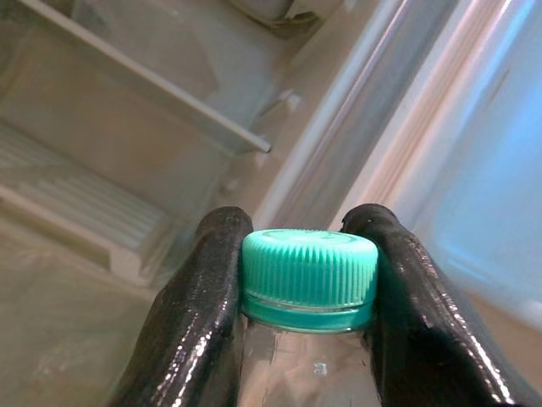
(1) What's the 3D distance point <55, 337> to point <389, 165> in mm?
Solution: About 350 millimetres
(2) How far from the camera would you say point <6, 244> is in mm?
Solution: About 317 millimetres
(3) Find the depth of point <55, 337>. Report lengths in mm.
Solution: About 334 millimetres
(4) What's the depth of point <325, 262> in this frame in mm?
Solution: About 65 millimetres
